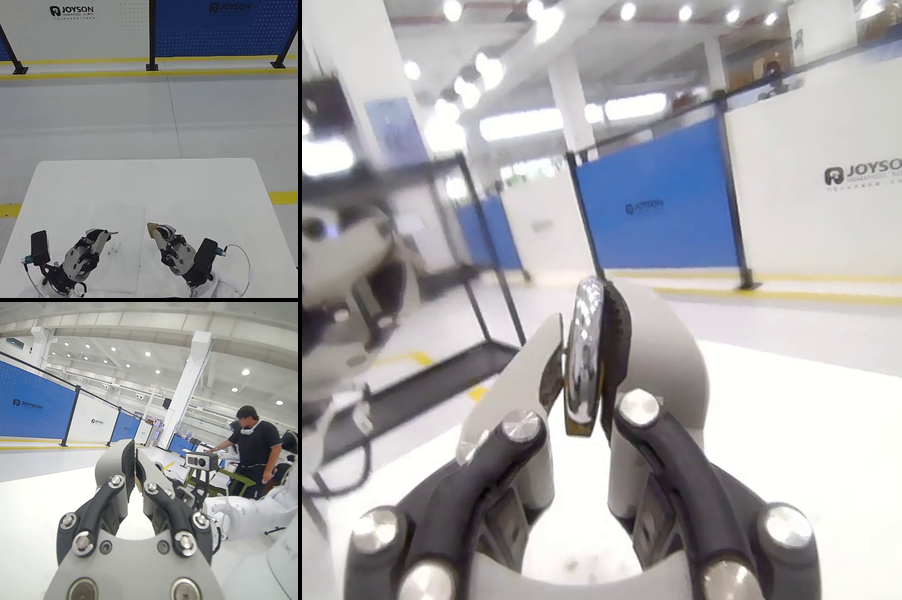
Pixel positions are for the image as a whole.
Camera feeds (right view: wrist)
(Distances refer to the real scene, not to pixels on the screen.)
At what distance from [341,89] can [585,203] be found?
2.02m

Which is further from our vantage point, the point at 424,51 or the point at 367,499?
the point at 424,51

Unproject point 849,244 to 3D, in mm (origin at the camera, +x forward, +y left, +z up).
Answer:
(2113, -1289, 291)

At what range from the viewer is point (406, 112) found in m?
2.52

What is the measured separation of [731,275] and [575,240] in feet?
5.91

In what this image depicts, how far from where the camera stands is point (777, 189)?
2.29 m

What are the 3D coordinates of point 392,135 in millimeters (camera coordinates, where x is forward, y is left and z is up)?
(2483, 1305, 1023)

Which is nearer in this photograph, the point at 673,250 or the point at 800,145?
the point at 800,145

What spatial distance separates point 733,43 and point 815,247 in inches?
173.02

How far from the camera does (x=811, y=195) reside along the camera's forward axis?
215.5cm

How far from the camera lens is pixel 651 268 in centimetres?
341.0

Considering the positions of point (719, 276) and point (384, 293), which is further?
point (719, 276)

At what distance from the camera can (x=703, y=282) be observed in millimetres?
2983

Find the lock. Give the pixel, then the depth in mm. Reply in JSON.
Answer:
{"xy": [585, 366], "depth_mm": 111}

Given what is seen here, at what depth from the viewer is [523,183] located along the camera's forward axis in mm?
4464

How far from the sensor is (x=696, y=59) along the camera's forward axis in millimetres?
5383

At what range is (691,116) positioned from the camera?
2576 mm

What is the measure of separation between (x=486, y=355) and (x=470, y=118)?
4426 millimetres
